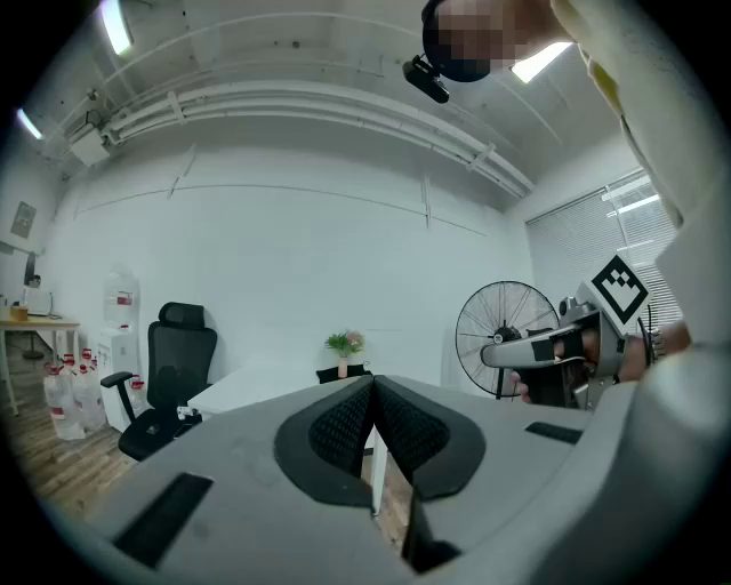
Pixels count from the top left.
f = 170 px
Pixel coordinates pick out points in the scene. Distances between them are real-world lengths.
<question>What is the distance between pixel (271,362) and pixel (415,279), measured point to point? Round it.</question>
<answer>~123 centimeters</answer>
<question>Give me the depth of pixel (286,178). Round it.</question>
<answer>I'd say 118 centimeters.</answer>
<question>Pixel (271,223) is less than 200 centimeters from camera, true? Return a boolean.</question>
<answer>true</answer>
